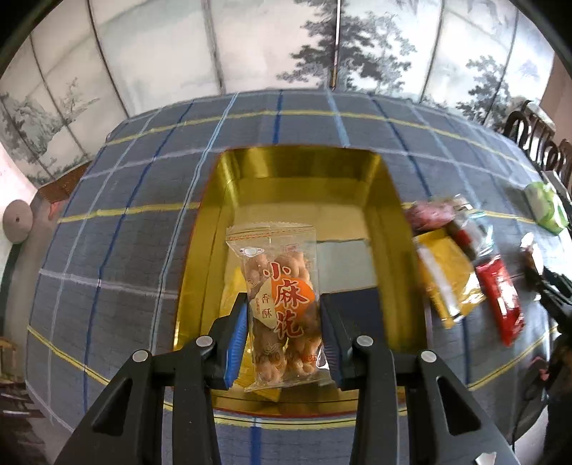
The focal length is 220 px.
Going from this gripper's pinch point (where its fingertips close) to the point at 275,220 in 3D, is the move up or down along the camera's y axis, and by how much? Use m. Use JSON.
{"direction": "up", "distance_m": 0.059}

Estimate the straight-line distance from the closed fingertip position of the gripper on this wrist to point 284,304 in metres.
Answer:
0.019

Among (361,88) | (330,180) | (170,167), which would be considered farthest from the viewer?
(361,88)

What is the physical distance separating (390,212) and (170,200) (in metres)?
0.254

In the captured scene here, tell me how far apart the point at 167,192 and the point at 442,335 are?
1.169 feet

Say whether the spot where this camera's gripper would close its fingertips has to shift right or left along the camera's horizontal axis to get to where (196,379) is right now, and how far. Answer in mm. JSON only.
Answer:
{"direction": "left", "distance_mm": 27}

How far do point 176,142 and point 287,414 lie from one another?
1.308 ft

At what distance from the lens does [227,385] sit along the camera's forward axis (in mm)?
62

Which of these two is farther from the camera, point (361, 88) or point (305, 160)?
point (361, 88)

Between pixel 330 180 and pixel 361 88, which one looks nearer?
pixel 330 180

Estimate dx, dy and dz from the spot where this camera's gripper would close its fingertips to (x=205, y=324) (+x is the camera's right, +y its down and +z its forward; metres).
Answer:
(-0.069, 0.036, 0.041)

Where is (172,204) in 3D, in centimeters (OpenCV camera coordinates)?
(-14.0, -4.9, 24.6)

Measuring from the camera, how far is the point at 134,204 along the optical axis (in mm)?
251

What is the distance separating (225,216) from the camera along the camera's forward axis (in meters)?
0.227

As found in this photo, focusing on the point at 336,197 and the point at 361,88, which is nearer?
the point at 336,197

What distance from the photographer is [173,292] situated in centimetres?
19.0

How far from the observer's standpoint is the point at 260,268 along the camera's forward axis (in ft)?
0.392

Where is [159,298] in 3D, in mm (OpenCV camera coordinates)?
(-123, 54, 186)

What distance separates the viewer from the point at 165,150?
309 mm

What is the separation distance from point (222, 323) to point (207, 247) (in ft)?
0.382

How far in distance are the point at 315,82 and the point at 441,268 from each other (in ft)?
2.946

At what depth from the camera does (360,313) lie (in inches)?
6.24

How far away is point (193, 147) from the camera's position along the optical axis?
0.304m

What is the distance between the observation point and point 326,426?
12.9cm

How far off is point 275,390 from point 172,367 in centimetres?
10.7

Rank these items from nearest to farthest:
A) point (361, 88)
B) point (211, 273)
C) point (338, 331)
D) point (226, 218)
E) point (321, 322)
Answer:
point (338, 331) → point (321, 322) → point (211, 273) → point (226, 218) → point (361, 88)

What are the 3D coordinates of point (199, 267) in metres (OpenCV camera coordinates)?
(-0.071, 0.020, 0.174)
